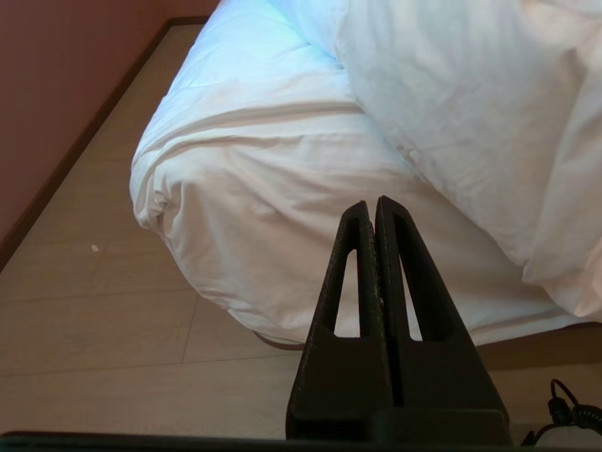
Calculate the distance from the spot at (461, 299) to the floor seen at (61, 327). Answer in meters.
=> 0.939 m
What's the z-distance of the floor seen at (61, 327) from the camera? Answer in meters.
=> 1.014 m
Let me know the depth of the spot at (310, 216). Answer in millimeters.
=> 446 mm
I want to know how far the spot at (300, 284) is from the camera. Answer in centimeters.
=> 49.3 cm
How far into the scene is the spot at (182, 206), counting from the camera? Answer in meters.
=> 0.458 m
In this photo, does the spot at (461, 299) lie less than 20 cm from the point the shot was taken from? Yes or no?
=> no
